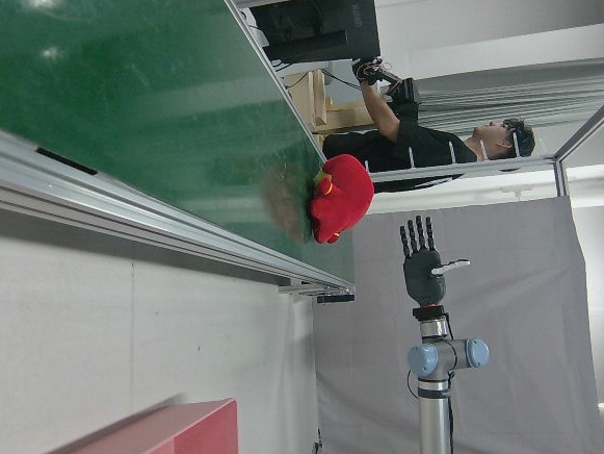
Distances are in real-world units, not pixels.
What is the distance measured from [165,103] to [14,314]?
265mm

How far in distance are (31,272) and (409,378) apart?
143.3 cm

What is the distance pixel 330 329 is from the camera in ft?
5.81

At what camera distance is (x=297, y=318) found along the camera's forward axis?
61.36 inches

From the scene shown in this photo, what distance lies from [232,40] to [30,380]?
403mm

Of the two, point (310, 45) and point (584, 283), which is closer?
point (310, 45)

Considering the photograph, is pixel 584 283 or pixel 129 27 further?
pixel 584 283

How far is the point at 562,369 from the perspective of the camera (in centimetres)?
155.7

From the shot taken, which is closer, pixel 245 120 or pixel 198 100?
pixel 198 100

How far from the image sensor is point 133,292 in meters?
0.66

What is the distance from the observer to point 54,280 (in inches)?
20.38

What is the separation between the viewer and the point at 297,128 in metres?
0.84

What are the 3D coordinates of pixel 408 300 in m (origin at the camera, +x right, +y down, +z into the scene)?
(0.380, 0.262, 1.710)

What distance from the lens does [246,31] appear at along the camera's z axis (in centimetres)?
58.3

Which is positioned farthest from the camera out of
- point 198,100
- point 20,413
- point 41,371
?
point 41,371

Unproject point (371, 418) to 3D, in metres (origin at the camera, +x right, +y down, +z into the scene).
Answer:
(0.246, 0.673, 1.692)

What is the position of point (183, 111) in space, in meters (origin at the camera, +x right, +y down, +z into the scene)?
(-0.096, -0.093, 0.388)

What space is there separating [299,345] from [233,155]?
1.16 m

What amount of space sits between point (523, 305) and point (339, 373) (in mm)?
683

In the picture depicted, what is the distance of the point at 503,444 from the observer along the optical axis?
1.57 m

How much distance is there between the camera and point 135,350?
655mm

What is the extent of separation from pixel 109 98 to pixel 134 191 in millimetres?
59

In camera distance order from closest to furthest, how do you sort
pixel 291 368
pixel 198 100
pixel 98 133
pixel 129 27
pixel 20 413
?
pixel 98 133, pixel 129 27, pixel 198 100, pixel 20 413, pixel 291 368
